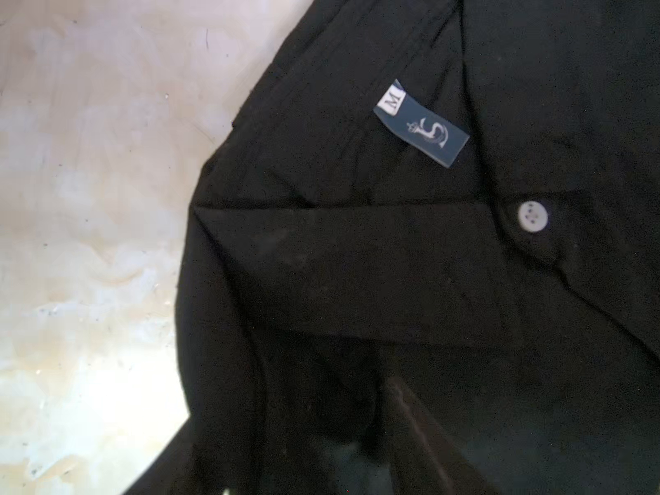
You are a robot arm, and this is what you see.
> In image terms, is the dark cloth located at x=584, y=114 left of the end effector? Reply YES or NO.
NO
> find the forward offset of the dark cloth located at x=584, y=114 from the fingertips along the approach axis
7.1 cm
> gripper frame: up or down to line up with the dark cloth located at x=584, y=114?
up
